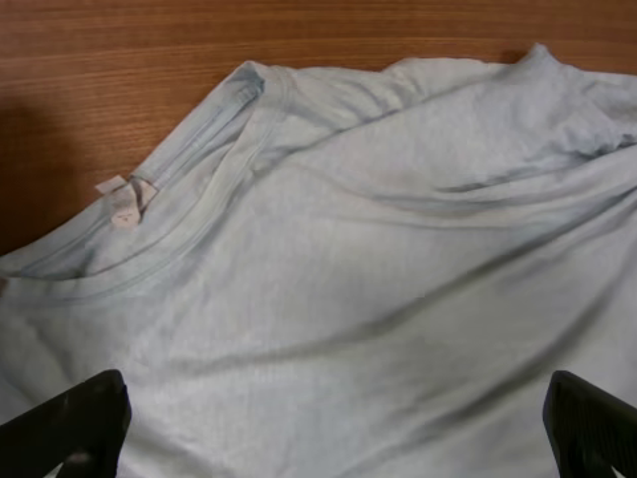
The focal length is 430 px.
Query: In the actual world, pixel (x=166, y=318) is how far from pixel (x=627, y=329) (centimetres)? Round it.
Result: 35 cm.
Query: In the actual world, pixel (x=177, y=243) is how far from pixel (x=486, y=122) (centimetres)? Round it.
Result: 24 cm.
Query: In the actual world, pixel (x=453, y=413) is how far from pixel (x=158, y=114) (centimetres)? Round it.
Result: 28 cm.
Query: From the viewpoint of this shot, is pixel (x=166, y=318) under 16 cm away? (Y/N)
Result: N.
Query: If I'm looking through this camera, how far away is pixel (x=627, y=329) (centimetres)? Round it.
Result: 34 cm.
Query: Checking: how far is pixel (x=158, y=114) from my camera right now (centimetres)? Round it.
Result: 28 cm.
